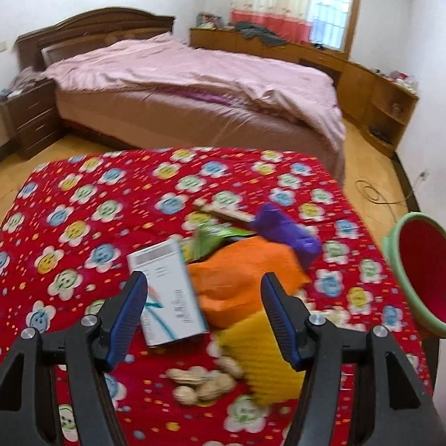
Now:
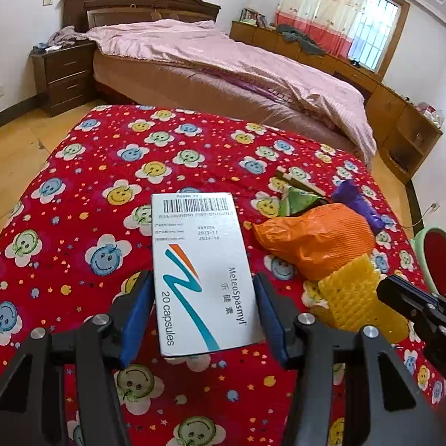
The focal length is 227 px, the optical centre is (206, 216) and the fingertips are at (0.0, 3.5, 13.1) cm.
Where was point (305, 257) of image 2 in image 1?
[209, 308]
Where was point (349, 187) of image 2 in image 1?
[268, 214]
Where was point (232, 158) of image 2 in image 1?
[149, 200]
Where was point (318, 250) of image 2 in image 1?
[221, 299]
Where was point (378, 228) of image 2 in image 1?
[312, 253]
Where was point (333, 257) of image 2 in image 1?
[238, 306]
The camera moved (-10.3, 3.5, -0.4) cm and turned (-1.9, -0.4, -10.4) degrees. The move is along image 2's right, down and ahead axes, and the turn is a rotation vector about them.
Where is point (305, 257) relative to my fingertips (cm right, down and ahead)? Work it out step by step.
Same point in image 1: (209, 308)
Lens distortion: too large to triangulate
Depth ~ 18.9 cm
Right of the camera ~ 8.9 cm
Down from the camera ~ 3.7 cm
Offset = (right, down, depth) - fingertips = (8.9, 3.7, 18.9) - (0.0, 3.5, 13.1) = (8.9, 0.2, 5.8) cm
Between the fingers? no
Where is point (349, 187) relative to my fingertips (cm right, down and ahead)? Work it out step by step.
Same point in image 1: (268, 214)
Lens distortion: too large to triangulate
Depth ~ 22.6 cm
Right of the camera ~ 16.6 cm
Down from the camera ~ -3.4 cm
Offset = (right, down, depth) - fingertips = (16.6, -3.4, 22.6) - (0.0, 3.5, 13.1) = (16.6, -6.9, 9.5) cm
Between the fingers? no
